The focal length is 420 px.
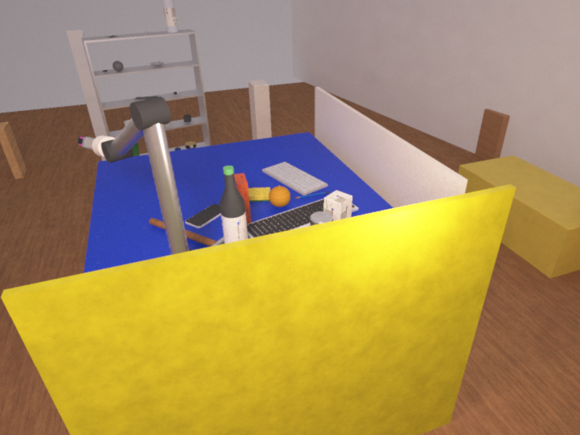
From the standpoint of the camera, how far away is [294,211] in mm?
1567

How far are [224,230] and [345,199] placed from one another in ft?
1.362

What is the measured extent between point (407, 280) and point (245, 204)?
2.122ft

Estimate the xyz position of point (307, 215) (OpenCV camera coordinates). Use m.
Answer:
(0.065, -0.006, 1.537)

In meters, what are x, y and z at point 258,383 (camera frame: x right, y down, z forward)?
(-0.079, 0.422, 1.070)

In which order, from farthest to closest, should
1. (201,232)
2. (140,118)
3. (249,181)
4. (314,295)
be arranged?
1. (249,181)
2. (201,232)
3. (314,295)
4. (140,118)

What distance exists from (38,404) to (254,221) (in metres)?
1.112

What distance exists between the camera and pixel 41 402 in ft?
5.476

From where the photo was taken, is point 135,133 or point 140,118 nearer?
point 140,118

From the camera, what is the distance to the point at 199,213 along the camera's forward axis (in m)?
1.588

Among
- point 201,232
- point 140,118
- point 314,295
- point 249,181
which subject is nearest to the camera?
point 140,118

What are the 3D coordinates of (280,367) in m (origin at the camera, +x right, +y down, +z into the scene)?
(-0.024, 0.378, 1.065)

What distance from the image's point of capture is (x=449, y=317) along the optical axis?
3.945 feet

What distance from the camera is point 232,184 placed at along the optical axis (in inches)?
49.15

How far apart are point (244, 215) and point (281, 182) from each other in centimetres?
52.7

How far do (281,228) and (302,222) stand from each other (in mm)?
86

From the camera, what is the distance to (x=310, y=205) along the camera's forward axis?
160.0 centimetres

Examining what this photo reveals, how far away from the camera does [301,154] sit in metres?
2.065

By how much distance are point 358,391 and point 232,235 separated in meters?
0.598

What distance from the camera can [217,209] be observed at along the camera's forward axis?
1610 mm

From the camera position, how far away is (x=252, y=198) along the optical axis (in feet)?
5.447

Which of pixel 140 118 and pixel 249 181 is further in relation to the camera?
pixel 249 181

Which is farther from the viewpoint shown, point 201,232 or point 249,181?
point 249,181
